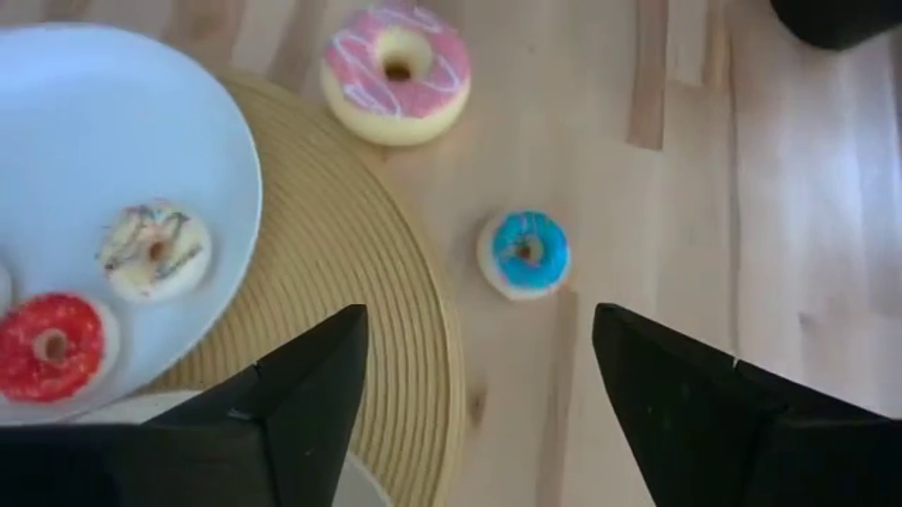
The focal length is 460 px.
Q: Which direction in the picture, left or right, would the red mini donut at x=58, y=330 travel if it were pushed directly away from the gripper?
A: Left.
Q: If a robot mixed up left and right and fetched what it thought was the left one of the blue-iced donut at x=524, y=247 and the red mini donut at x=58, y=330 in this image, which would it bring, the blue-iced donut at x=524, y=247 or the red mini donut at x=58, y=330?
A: The blue-iced donut.
